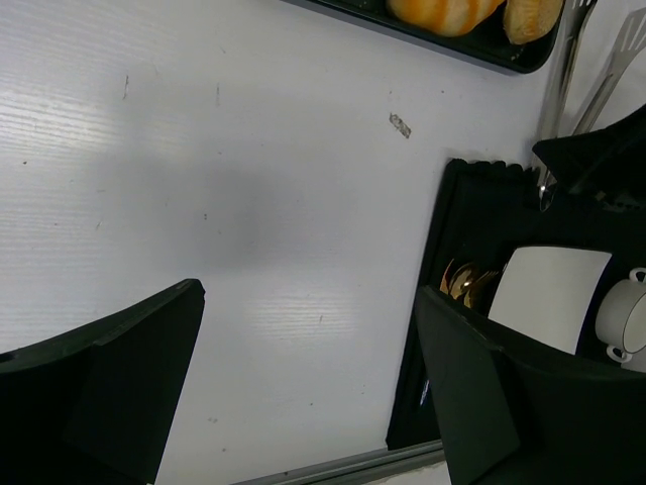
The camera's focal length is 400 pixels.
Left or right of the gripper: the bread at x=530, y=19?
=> Right
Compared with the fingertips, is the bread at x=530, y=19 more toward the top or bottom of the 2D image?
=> Top
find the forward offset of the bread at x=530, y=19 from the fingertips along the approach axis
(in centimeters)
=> ~31.9 cm
